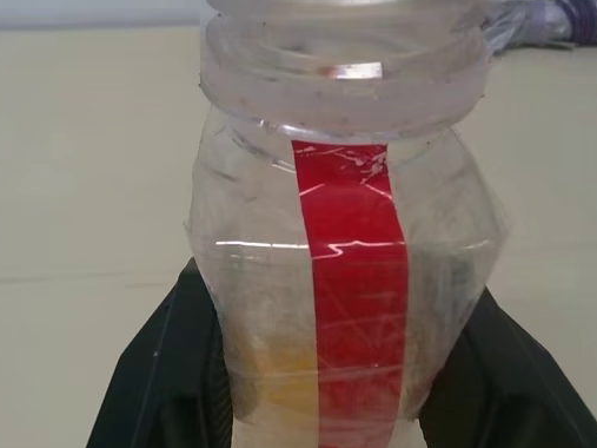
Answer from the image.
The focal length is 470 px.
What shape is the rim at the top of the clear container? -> Round, like a ring
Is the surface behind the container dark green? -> No, it's pale cream.
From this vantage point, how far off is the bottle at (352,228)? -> 6.2 cm
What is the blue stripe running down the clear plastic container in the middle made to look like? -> The stripe on the clear container is red, not blue, and it is just a plain band.
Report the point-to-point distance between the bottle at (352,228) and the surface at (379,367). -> 1.9 cm
